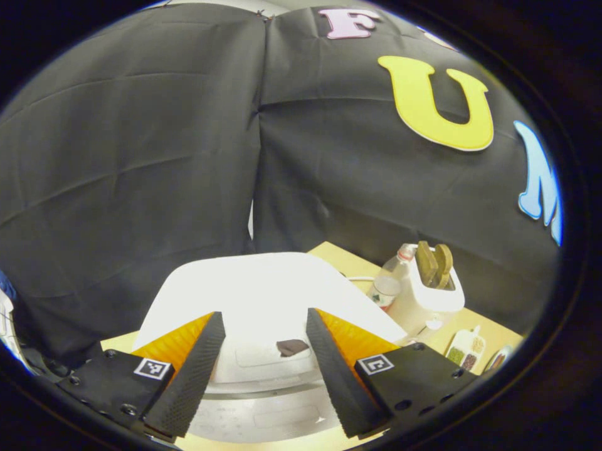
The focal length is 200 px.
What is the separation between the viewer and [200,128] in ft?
1.341

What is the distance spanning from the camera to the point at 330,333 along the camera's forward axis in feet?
0.355

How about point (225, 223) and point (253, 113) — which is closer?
point (253, 113)

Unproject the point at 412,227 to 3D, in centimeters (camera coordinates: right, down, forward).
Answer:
(27.2, 0.4, 43.2)

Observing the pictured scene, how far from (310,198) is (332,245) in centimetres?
16.9

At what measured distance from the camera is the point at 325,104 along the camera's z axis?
1.435 feet

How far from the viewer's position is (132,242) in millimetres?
388

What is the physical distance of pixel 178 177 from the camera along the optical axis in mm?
426

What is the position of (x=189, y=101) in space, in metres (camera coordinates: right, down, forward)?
(-0.258, -0.363, 0.352)

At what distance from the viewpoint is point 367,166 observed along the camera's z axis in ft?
1.478

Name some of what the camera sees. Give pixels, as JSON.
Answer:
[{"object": "white rice cooker", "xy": [262, 300]}]

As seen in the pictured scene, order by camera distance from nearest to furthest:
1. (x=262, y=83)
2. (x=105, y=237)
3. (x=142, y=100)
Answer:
(x=142, y=100) → (x=105, y=237) → (x=262, y=83)

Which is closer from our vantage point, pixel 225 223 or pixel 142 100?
pixel 142 100

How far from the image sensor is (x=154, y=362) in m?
0.049

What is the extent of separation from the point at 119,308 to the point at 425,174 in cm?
97.1

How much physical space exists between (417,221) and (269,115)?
1.750 ft

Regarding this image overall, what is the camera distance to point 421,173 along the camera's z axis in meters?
0.377

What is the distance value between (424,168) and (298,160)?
34.8 cm
